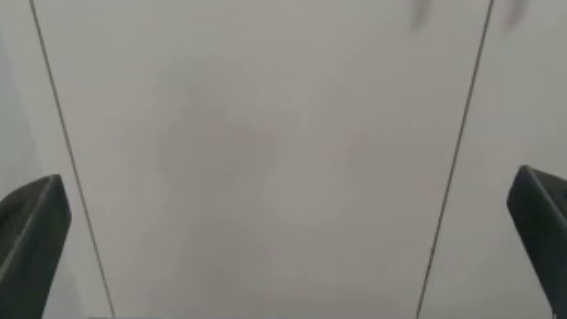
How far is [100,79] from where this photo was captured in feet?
1.84

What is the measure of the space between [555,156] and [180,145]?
39.1 cm

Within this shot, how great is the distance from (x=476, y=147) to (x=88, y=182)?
1.335ft

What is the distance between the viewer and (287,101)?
0.59 m

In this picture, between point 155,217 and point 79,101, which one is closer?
point 79,101

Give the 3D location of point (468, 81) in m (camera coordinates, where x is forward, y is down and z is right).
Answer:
(0.585, -0.072, 0.175)

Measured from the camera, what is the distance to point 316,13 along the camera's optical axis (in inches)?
21.21

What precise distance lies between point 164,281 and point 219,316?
0.09 meters

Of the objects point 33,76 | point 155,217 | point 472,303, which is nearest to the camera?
point 33,76

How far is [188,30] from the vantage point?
54.0 centimetres

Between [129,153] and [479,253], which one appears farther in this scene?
[479,253]

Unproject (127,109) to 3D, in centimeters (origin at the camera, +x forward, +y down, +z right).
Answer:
(57.8, -4.8, -15.3)

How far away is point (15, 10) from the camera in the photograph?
0.52m

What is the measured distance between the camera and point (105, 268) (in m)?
0.69

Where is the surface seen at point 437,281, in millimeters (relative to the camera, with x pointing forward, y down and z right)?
(740, 154, 191)

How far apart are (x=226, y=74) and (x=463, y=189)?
11.38 inches

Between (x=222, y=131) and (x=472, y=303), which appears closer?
(x=222, y=131)

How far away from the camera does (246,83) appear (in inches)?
22.52

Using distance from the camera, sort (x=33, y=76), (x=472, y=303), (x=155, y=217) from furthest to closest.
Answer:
(x=472, y=303), (x=155, y=217), (x=33, y=76)

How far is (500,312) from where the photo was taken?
78.0cm

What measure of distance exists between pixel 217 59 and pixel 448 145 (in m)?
0.25

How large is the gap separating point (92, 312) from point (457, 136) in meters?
0.49

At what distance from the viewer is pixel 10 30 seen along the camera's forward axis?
0.53 meters
